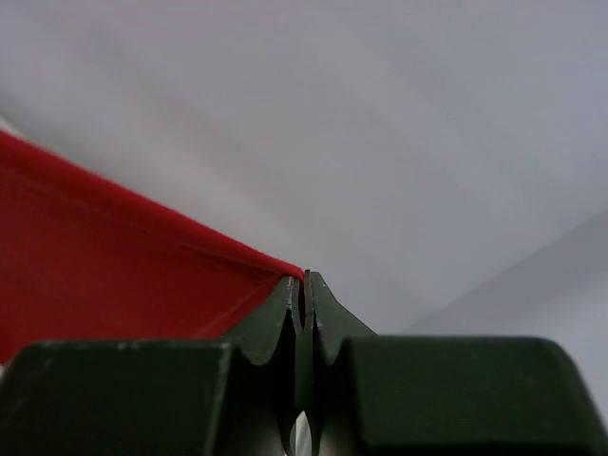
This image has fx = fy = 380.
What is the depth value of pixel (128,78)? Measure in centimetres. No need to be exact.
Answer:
Roughly 64 centimetres from the viewpoint.
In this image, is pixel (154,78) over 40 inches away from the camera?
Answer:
no
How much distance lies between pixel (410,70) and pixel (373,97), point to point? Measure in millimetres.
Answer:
About 62 millimetres.
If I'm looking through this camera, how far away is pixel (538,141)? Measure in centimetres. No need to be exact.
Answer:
Depth: 53 centimetres.
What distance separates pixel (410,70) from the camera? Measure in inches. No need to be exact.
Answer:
About 21 inches from the camera.
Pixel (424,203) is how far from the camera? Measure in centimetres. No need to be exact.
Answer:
61 centimetres.
